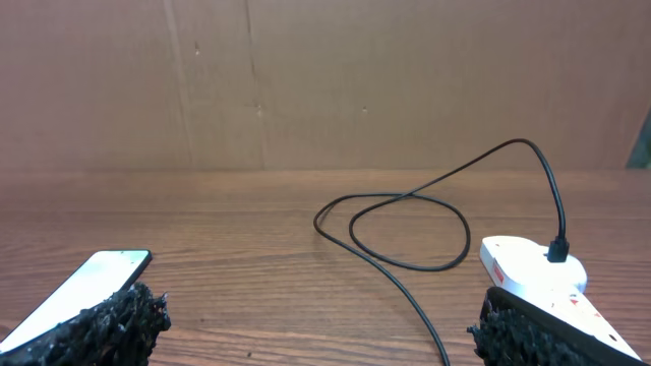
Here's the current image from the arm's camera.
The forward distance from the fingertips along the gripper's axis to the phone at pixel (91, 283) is 21.0 cm.
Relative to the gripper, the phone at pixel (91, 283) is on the left.
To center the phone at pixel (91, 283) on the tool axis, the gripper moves 25.9 cm to the left and 18.2 cm down.
